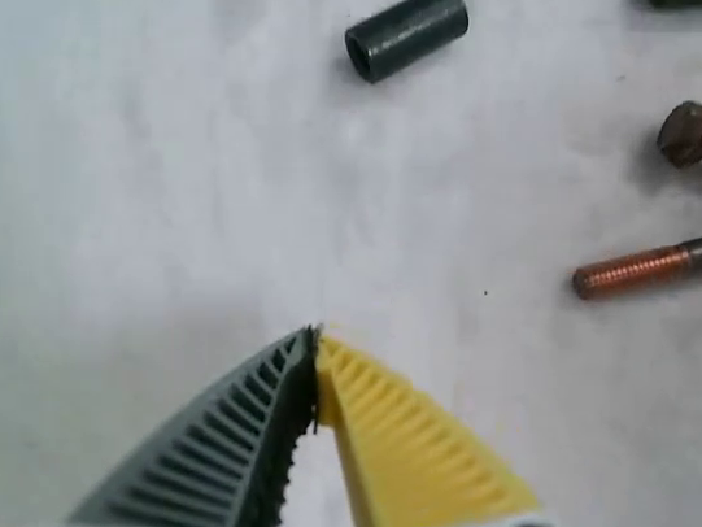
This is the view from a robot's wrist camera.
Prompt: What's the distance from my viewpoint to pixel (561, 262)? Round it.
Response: 17 centimeters

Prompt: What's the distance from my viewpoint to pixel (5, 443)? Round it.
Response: 15 centimeters

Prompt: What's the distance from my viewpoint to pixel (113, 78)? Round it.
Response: 18 centimeters

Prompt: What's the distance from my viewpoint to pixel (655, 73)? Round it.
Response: 18 centimeters

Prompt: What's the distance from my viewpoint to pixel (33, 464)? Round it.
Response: 15 centimeters

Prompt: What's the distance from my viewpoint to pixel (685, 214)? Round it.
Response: 17 centimeters

